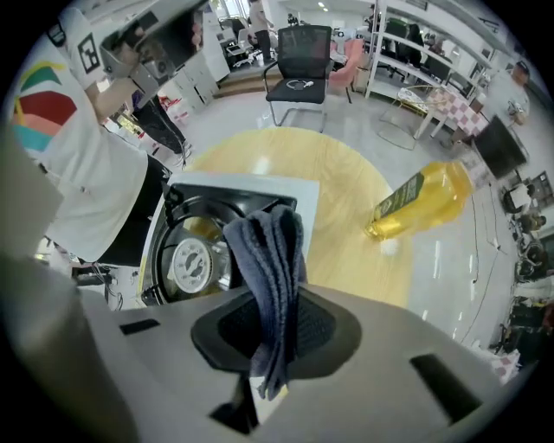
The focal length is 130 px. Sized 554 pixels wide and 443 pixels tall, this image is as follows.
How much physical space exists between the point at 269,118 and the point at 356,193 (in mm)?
1692

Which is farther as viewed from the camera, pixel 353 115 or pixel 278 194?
pixel 353 115

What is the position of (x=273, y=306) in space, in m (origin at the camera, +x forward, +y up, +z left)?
(0.081, -0.063, 0.004)

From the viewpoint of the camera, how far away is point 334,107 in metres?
1.294

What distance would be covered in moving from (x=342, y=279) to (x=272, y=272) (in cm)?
15.3

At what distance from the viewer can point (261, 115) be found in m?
1.434

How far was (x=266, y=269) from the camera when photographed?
8.3cm

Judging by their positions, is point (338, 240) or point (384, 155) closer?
point (338, 240)

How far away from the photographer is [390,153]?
99.0cm

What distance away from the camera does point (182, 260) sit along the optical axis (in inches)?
5.83

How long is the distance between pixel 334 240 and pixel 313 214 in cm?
9.3

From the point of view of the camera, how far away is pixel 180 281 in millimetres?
134

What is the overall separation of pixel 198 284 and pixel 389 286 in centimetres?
28.0

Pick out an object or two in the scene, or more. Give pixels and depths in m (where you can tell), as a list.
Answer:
- cloth (270,259)
- burner (191,264): 0.149 m

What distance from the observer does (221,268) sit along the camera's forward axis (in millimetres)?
149

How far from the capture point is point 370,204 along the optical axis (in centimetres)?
20.3

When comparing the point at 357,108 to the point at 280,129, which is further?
the point at 357,108

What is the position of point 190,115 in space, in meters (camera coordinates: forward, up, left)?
(1.930, 2.064, 1.758)
